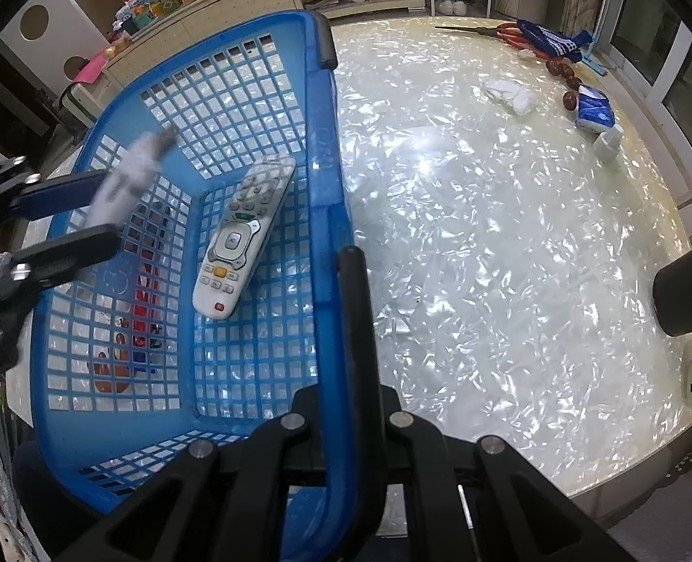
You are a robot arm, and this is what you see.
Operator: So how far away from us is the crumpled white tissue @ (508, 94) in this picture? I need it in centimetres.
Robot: 23.2 centimetres.
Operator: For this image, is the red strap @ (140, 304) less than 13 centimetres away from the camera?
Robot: No.
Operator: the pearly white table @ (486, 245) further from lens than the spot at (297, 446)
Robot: Yes.
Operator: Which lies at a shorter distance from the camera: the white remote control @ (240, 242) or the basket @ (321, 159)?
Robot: The basket.
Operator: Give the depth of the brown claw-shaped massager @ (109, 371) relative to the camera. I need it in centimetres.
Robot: 14.3 centimetres.
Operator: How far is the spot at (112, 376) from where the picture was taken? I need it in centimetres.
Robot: 14.4 centimetres.
